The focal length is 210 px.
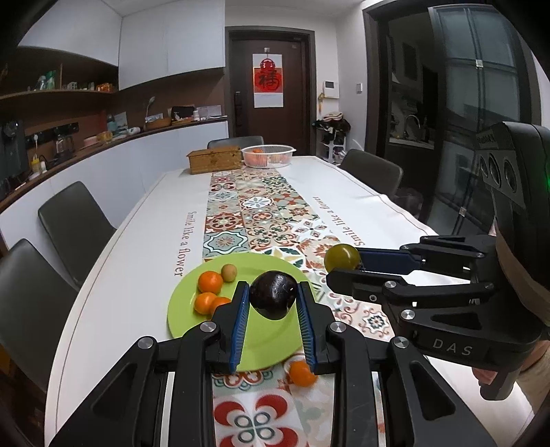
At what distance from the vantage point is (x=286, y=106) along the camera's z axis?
6.994 ft

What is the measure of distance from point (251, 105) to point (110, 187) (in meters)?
1.696

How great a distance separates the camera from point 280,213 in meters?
0.568

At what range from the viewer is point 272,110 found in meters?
2.126

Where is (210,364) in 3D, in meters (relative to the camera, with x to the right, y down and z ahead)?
(-0.023, 0.049, 0.066)

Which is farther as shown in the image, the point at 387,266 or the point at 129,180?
the point at 129,180

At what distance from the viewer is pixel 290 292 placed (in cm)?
11.6

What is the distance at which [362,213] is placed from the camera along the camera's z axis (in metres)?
0.565

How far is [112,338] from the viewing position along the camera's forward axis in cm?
23.5

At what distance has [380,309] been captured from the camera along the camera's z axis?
11.35 inches

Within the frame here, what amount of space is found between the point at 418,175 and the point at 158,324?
275.7cm

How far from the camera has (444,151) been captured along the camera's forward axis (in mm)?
1002

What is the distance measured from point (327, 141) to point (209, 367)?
2.334 m

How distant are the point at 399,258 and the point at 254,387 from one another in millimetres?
210

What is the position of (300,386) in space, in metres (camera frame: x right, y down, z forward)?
(0.033, 0.180, 0.200)

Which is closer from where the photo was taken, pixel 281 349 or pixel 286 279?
pixel 286 279

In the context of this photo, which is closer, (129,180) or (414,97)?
(129,180)
